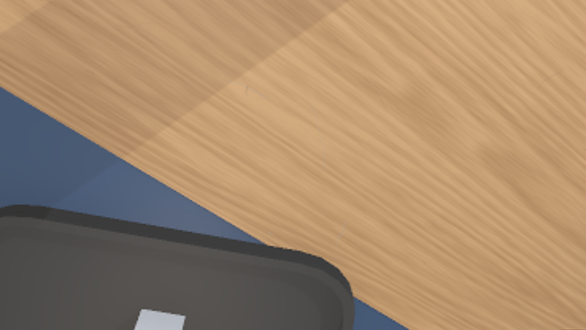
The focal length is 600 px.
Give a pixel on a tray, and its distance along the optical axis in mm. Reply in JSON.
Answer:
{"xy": [100, 287], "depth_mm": 415}

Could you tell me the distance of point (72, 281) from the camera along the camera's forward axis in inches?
16.27

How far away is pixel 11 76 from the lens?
343 millimetres

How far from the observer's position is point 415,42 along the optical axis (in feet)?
1.06

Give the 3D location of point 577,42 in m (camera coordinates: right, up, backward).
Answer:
(0.159, 0.069, -0.320)

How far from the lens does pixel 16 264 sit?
1.334ft

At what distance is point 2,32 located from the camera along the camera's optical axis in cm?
33.0

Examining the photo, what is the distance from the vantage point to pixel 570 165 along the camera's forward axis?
1.183 ft

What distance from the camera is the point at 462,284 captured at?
1.348 ft

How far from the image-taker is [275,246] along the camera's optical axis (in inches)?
15.67
